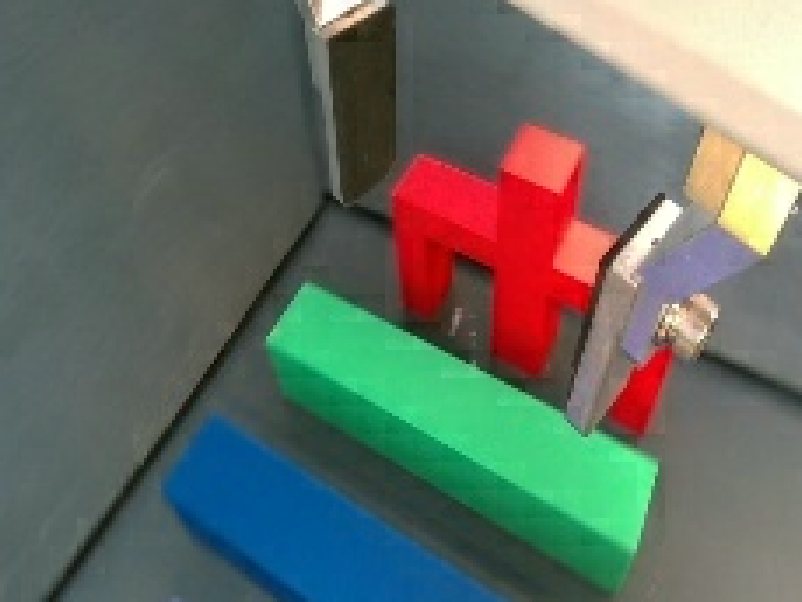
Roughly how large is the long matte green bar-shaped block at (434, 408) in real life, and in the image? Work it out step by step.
Real size ≈ 19.6 cm
Endpoints: (284, 318), (642, 533)
Size in the image = √((642 - 284)² + (533 - 318)²) = 418 px
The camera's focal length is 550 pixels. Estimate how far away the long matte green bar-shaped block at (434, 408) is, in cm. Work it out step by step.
Depth = focal length × real size / size in the image = 550 × 19.6 / 418 = 25.8 cm
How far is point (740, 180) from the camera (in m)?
0.092
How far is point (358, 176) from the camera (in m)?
0.184
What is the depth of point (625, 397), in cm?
28.8
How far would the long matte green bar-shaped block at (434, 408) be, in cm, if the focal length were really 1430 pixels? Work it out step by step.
Depth = focal length × real size / size in the image = 1430 × 19.6 / 418 = 67.1 cm
